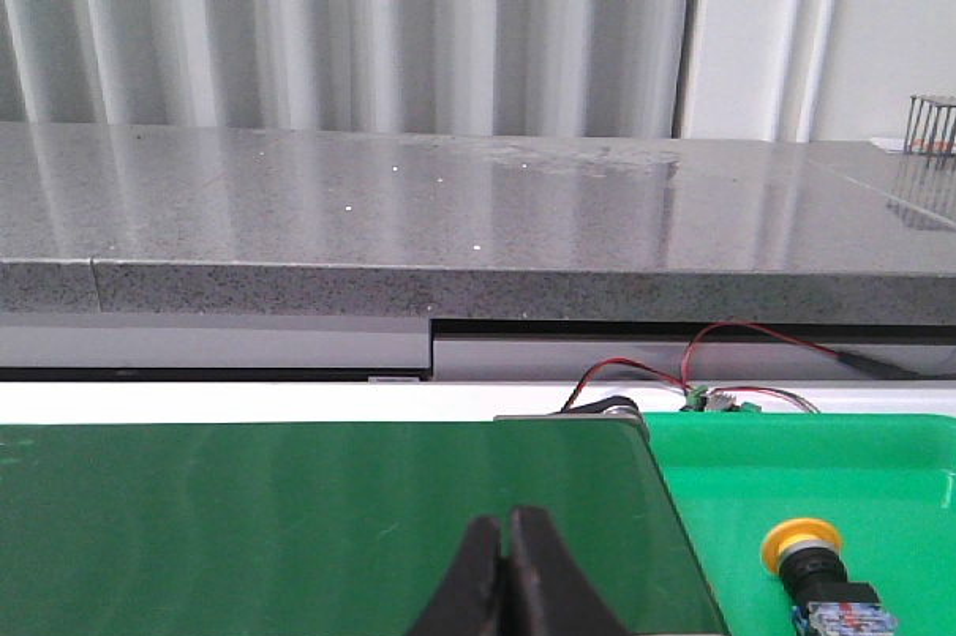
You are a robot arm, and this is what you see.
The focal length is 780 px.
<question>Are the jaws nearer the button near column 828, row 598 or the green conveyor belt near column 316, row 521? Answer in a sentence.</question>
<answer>The green conveyor belt, it's closer.</answer>
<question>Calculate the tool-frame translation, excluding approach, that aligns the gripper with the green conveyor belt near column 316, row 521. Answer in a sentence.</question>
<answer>Shift 0.080 m to the left and 0.103 m down.</answer>
